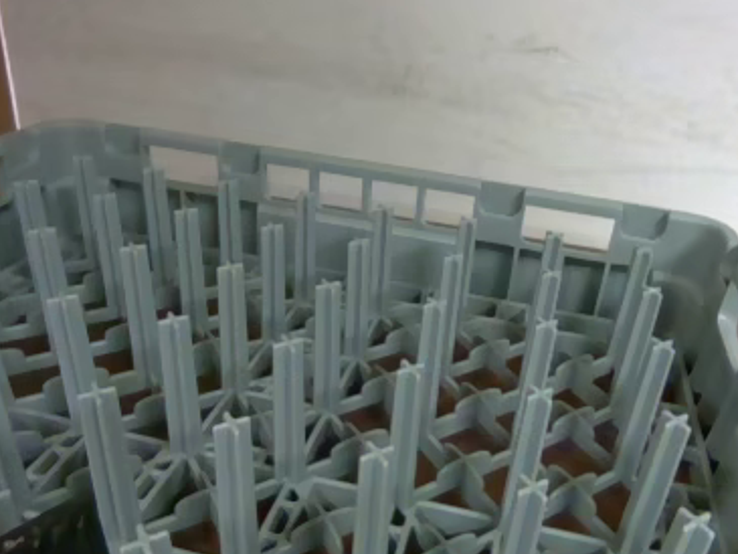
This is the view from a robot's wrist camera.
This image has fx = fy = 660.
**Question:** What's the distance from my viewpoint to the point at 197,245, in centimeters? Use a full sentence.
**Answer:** Looking through the camera, the point at 197,245 is about 41.4 centimeters away.

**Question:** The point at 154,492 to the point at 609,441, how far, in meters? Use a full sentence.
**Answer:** The distance separating the point at 154,492 and the point at 609,441 is roughly 0.233 meters.

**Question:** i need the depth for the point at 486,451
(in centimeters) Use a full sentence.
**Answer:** Measured from the camera, the point at 486,451 is 32.1 centimeters away.

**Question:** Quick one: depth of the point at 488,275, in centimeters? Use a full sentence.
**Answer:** The distance from the camera to the point at 488,275 is 47.2 centimeters.

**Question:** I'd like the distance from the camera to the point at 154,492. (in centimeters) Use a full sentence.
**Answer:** The point at 154,492 has a depth from the camera of 30.0 centimeters.

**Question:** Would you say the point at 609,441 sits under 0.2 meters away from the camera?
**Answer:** no

